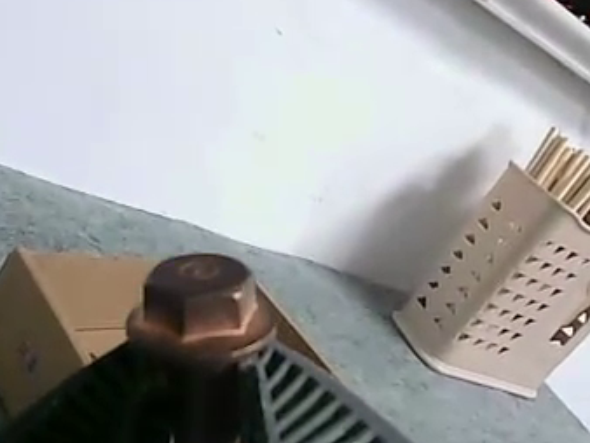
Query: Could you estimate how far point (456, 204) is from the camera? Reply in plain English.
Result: The z-distance from the camera to point (456, 204) is 75.2 cm.
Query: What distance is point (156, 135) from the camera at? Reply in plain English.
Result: The image puts point (156, 135) at a depth of 56.8 cm.
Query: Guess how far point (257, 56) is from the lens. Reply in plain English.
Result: The camera sees point (257, 56) at a depth of 56.8 cm.
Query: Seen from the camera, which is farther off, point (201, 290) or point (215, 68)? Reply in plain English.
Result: Between point (201, 290) and point (215, 68), the more distant from the lens is point (215, 68).
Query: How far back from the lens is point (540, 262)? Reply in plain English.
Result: Point (540, 262) appears at a camera distance of 63.8 cm.
